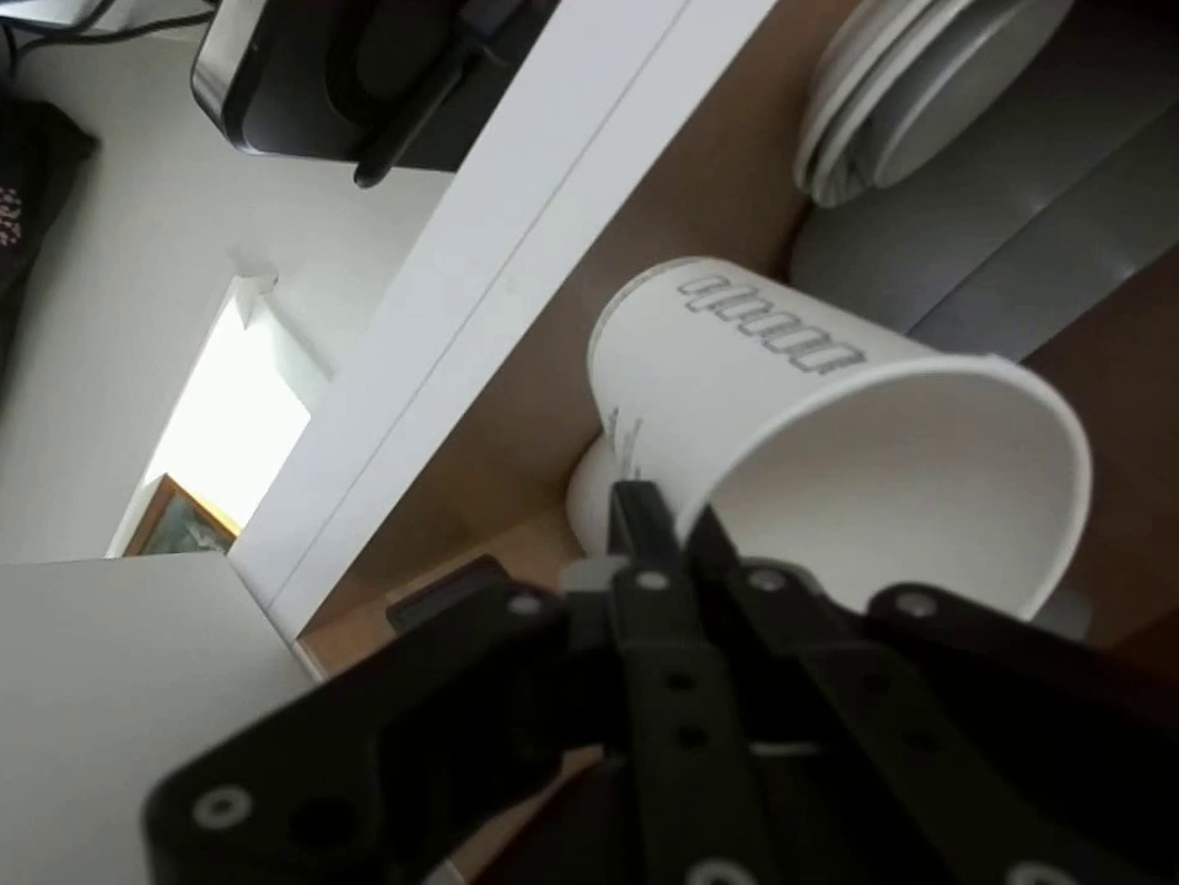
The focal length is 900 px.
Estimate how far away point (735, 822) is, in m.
0.07
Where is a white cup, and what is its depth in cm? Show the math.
Position in the image: (884, 459)
Edges: (589, 364), (1078, 537)
Size in the image = sqrt((1078 - 589)**2 + (537 - 364)**2) = 519 px
Physical size ~ 10.5 cm
Depth = focal length * physical size / size in the image = 900 * 10.5 / 519 = 18.2 cm
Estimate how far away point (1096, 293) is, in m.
0.30
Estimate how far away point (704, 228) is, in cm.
30.6
